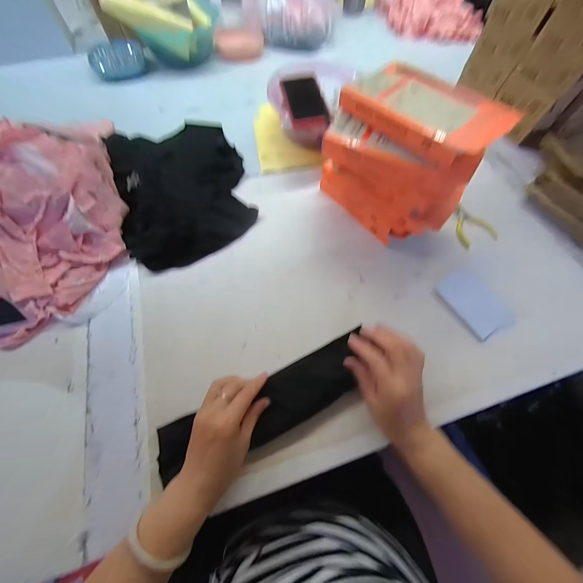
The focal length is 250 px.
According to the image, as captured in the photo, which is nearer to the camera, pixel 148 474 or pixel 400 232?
pixel 148 474

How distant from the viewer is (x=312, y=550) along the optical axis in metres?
0.314

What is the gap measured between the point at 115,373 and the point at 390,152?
0.515m

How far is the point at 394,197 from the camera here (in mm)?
403

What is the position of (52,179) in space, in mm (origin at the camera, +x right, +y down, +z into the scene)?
(-382, -180, 401)

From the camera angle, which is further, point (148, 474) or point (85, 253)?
point (85, 253)

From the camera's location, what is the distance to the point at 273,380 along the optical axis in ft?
1.167

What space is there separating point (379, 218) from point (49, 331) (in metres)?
0.576

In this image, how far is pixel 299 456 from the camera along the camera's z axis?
0.337 metres

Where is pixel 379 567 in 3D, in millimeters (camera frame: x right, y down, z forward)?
(104, 325, 296)

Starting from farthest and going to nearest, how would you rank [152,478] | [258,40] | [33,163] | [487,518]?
[258,40] → [33,163] → [152,478] → [487,518]

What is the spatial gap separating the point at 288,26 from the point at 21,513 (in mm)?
1212

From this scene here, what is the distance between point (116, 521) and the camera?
30.3 centimetres

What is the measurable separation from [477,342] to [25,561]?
2.141 ft

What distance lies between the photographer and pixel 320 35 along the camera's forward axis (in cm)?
77.9

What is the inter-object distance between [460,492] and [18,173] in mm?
734

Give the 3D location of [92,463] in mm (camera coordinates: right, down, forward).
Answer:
(-256, 221, 322)

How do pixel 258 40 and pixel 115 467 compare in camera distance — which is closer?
pixel 115 467

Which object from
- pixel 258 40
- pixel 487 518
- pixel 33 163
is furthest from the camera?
pixel 258 40

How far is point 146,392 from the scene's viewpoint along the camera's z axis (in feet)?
1.209

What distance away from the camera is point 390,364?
310mm

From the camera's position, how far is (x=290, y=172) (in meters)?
0.556

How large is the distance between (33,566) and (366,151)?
65.1 cm
